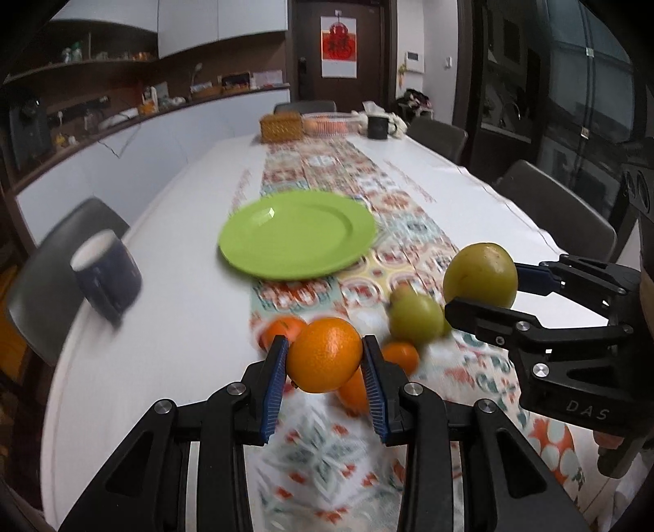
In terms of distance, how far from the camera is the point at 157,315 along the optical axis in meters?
0.249

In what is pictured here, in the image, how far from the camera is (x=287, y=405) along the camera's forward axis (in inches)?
7.21

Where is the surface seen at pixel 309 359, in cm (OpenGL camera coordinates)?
(-0.6, -3.1, -9.5)

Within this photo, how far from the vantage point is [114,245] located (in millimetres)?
222

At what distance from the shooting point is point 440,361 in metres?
0.207

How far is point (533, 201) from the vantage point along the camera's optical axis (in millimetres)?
427

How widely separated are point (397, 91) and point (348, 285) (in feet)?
7.815

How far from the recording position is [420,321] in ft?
0.632

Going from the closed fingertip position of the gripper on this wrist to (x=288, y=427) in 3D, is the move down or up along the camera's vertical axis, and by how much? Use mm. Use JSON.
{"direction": "down", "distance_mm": 80}

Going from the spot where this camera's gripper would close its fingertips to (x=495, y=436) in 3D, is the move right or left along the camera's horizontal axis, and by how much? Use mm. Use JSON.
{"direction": "right", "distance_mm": 49}

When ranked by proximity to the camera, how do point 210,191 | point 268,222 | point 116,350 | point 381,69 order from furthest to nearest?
point 381,69 > point 210,191 > point 268,222 > point 116,350

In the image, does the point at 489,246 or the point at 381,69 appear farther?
the point at 381,69

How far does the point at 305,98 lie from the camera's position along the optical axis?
189.6 cm

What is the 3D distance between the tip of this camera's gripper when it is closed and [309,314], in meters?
0.123

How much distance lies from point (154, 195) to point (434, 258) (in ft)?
4.943

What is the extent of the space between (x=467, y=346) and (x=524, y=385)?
0.161m

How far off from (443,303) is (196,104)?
2075 millimetres

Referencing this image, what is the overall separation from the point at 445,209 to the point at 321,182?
10.20 inches

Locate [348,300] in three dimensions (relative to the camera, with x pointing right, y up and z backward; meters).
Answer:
(0.026, -0.023, -0.266)

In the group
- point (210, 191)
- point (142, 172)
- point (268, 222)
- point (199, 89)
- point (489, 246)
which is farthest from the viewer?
point (199, 89)

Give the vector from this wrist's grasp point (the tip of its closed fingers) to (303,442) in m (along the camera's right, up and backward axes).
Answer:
(-0.015, -0.089, -0.030)

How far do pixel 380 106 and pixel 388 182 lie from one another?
84.07 inches

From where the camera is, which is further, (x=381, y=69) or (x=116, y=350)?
(x=381, y=69)

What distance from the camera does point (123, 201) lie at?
0.890m

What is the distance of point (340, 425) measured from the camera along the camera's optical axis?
171 mm

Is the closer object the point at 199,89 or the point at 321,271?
the point at 321,271

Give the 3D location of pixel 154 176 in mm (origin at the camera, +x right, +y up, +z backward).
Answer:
(-1017, 607, -1166)
